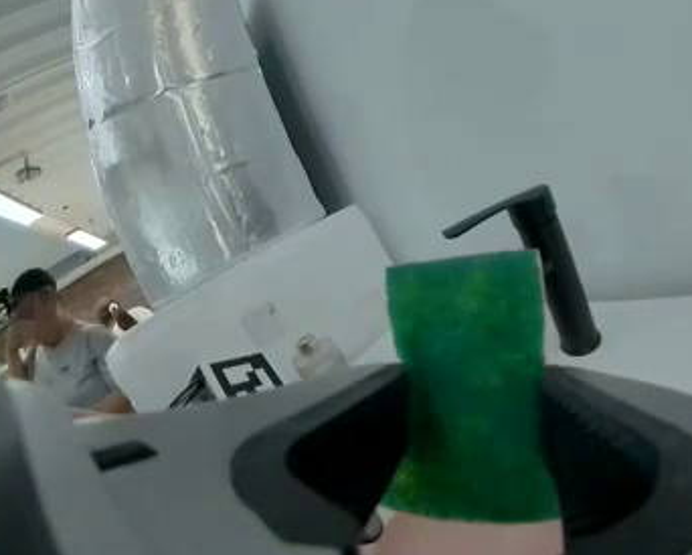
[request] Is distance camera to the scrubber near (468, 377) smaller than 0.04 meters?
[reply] no
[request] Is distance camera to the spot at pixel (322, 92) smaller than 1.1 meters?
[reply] yes
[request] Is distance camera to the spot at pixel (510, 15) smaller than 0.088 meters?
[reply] no
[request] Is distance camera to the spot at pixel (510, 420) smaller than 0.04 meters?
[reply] no
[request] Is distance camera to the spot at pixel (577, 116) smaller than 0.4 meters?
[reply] yes
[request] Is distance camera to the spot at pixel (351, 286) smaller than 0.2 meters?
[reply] no
